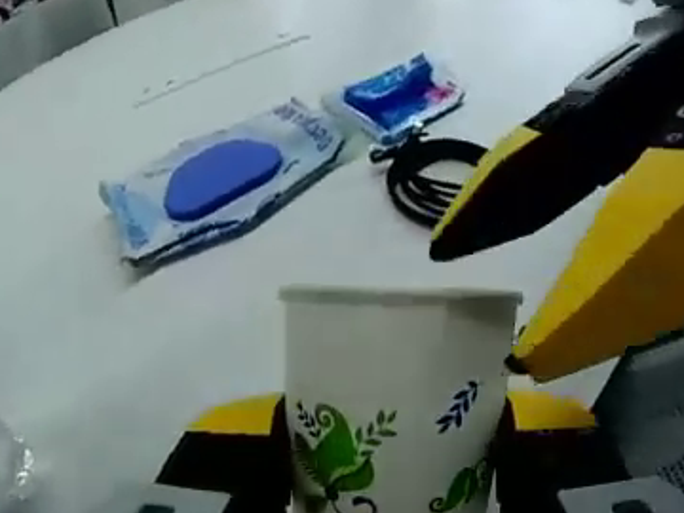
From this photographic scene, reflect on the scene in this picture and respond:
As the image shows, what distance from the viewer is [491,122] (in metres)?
0.372

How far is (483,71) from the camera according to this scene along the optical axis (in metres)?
0.452

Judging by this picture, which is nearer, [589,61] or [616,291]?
[616,291]

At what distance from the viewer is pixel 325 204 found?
0.309 m

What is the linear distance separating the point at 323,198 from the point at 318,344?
0.784ft

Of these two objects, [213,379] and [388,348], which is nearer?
[388,348]

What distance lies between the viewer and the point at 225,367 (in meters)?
0.227

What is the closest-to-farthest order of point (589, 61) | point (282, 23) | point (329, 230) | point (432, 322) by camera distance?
point (432, 322), point (329, 230), point (589, 61), point (282, 23)

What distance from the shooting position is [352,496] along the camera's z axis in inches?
3.19

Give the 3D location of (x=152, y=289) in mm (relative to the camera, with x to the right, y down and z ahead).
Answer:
(-137, 26, 267)

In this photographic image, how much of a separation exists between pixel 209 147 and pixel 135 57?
17.02 inches

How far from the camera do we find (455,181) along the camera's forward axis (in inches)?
12.48

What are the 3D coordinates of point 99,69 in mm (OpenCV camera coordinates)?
(-468, -331, 593)

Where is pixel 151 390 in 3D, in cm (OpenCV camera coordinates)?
(-11.9, 8.3, 21.8)

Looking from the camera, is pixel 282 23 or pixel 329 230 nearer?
pixel 329 230

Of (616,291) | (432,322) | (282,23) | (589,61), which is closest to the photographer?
(616,291)

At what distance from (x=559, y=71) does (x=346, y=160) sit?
362 mm

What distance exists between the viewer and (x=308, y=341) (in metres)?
0.086

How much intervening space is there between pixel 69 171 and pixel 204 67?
0.251 meters

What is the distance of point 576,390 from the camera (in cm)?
19.5

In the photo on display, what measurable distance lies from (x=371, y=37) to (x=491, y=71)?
20.0 cm

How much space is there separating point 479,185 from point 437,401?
0.061 m

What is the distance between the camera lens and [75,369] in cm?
22.7
